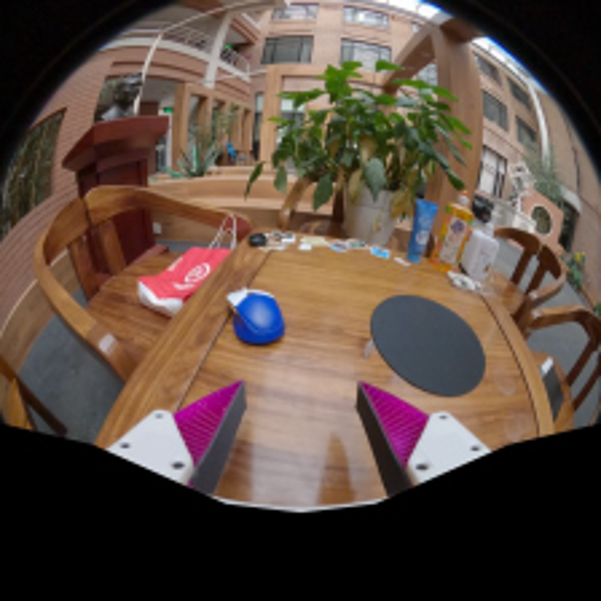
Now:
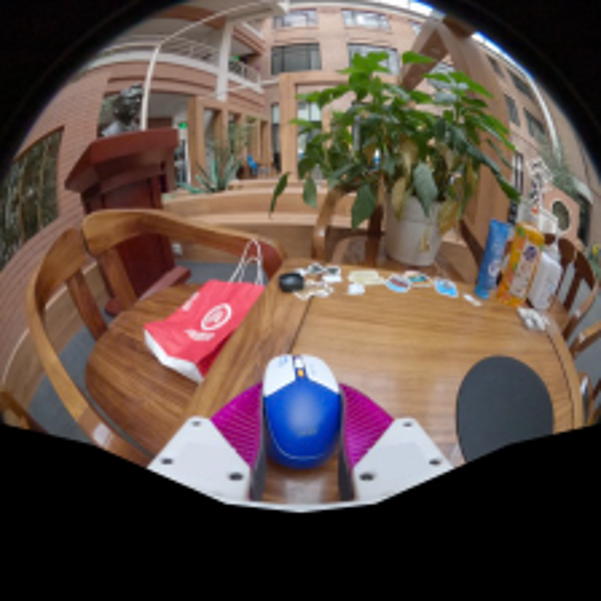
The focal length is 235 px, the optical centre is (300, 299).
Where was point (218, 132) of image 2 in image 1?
[202, 119]
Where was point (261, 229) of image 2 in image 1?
[237, 209]
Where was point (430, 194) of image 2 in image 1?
[379, 183]
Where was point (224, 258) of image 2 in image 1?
[199, 237]
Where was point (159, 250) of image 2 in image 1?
[142, 229]
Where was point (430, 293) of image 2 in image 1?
[365, 254]
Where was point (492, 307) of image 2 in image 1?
[420, 268]
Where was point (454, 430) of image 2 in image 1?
[369, 331]
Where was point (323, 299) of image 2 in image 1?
[279, 251]
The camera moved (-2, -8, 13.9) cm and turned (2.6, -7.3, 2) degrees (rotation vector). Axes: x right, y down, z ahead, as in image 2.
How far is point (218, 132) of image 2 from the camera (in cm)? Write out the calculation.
Match in image 1: (202, 119)
Lens distortion: too large to triangulate
Estimated depth ≈ 459.5 cm
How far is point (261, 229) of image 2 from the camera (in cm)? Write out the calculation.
Match in image 1: (237, 209)
Lens distortion: too large to triangulate
Estimated depth ≈ 146.3 cm
